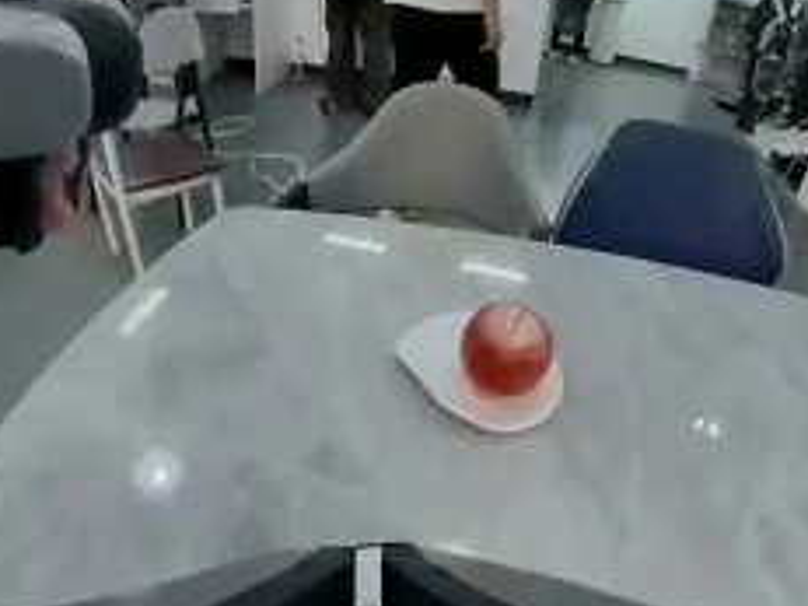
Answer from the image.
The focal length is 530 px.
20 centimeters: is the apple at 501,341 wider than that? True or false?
False
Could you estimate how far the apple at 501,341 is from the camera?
42.4 centimeters
